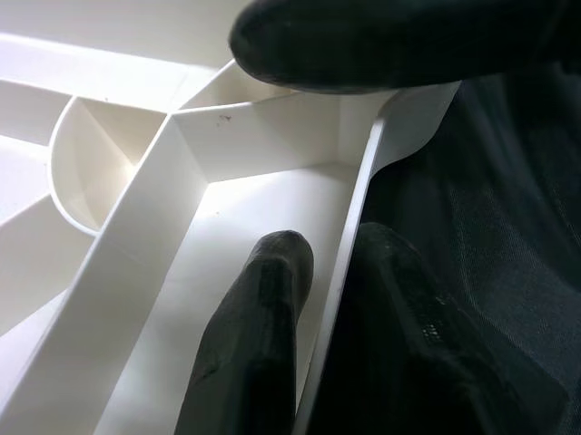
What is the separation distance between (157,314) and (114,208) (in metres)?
0.04

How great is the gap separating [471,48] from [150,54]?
184 mm

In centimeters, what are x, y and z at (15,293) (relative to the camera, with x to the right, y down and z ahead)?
(-10.2, 2.9, 13.3)

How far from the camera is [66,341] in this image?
9.8 centimetres

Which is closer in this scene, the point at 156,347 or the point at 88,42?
the point at 156,347

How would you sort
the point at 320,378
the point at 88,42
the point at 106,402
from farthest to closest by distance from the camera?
the point at 88,42
the point at 106,402
the point at 320,378

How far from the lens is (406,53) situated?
7.1 centimetres

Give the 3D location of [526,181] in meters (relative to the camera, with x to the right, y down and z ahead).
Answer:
(0.084, -0.012, 0.132)

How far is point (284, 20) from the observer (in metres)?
0.08

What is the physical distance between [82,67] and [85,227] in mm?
134

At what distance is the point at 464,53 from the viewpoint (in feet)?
0.23

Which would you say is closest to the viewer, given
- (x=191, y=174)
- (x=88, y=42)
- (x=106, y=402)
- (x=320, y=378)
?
(x=320, y=378)

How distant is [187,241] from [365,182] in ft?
0.29

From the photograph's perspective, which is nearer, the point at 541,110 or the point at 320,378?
the point at 320,378

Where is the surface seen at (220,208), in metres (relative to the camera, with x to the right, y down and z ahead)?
(-0.030, -0.003, 0.151)

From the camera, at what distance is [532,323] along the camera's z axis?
10.8 centimetres

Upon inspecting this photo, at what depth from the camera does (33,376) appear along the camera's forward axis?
90 millimetres

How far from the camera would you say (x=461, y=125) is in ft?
0.48

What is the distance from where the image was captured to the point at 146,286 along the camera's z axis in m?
0.13

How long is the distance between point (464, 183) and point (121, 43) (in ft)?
0.63

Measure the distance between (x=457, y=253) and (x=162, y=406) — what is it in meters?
0.11

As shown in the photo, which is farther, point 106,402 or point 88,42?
point 88,42

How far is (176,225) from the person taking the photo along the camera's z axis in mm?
142
